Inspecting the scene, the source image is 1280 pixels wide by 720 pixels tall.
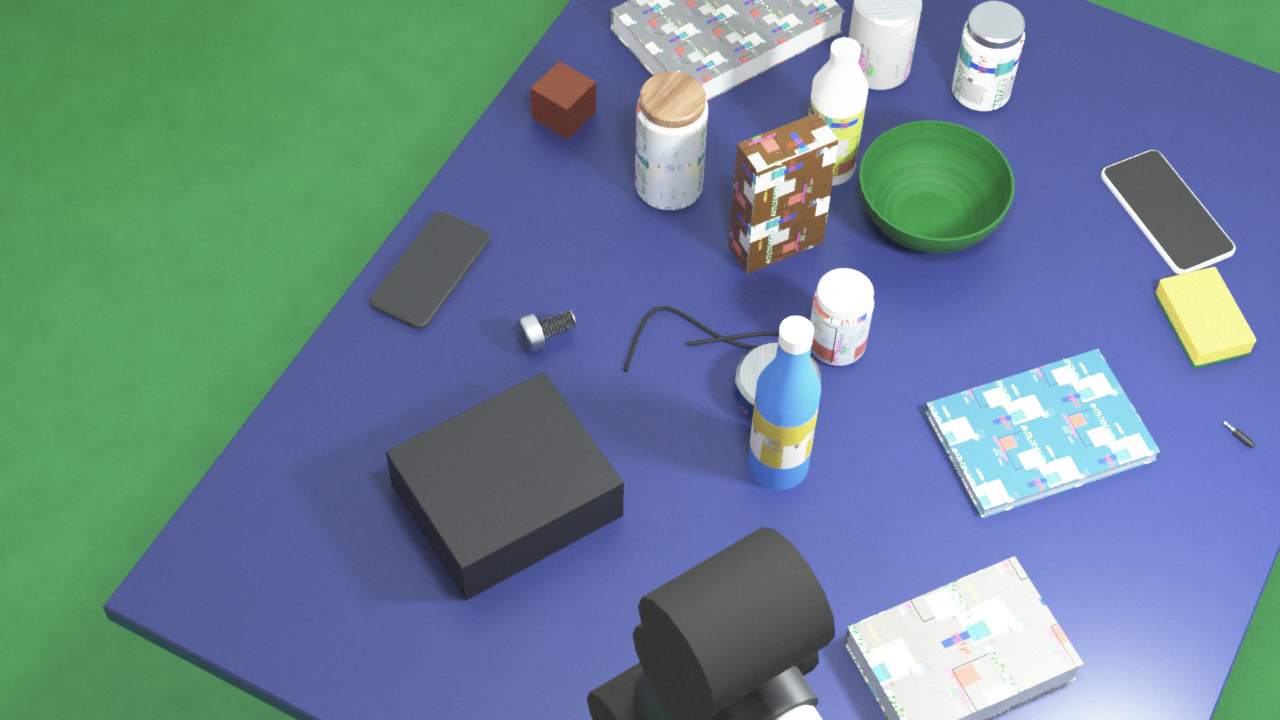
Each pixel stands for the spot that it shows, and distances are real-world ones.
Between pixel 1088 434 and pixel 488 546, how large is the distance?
0.606m

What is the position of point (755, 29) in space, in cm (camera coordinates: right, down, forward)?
(13.0, -37.3, 223.9)

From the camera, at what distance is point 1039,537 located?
6.287ft

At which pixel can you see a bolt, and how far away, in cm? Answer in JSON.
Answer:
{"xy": [543, 329], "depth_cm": 201.4}

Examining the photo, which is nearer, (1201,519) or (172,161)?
(1201,519)

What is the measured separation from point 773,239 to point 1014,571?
0.436 meters

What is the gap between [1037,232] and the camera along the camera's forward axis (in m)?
2.125

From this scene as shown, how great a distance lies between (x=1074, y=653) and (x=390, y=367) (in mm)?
729

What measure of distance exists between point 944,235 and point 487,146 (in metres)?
0.507

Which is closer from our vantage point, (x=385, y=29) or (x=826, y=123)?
(x=826, y=123)

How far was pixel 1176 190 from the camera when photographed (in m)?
2.149

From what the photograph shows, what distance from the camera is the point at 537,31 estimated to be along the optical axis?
3282 mm

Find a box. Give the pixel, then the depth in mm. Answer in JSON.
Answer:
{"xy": [505, 484], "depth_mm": 1866}

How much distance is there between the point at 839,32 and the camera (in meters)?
2.283

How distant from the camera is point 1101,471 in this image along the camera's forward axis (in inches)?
76.38

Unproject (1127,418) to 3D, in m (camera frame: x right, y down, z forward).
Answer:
(0.485, 0.058, 1.975)

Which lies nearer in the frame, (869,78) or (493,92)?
(869,78)

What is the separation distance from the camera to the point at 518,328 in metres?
2.026

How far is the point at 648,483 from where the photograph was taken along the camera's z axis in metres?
1.944
